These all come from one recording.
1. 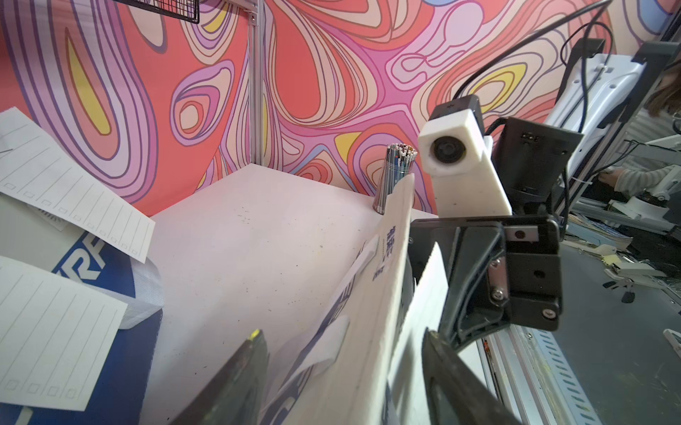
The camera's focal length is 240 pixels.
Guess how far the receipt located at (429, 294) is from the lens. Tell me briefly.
The depth is 11.9 cm.
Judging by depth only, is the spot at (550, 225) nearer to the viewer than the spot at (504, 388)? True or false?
True
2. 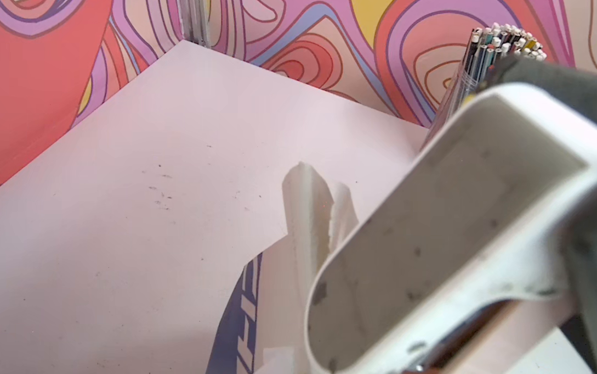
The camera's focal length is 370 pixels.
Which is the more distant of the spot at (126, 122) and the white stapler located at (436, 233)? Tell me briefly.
The spot at (126, 122) sits farther back.
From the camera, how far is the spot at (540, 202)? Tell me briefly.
Estimated at 4.9 cm.
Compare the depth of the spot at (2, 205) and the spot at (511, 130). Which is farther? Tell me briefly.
The spot at (2, 205) is the farther one.
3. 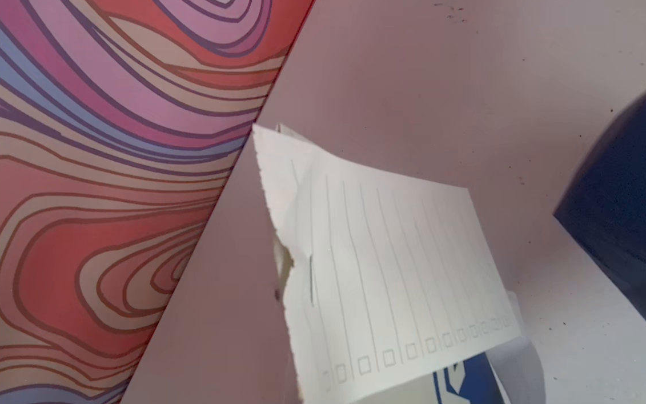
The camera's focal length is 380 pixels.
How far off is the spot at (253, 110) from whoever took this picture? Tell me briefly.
50.1 cm, roughly.
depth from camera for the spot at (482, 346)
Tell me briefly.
Roughly 14.8 cm from the viewpoint.
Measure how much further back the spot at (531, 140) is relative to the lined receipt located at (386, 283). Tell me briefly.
The spot at (531, 140) is 25.9 cm farther back.
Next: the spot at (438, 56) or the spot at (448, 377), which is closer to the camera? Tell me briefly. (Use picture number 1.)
That would be the spot at (448, 377).
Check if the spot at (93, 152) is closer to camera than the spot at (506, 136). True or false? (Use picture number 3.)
True
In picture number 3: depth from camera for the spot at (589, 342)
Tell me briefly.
30.6 cm.
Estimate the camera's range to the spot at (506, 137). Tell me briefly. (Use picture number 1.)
Around 21.9 cm.
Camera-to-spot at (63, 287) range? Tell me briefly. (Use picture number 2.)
39.3 cm, roughly.
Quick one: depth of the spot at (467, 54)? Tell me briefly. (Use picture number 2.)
I'd say 43.9 cm.
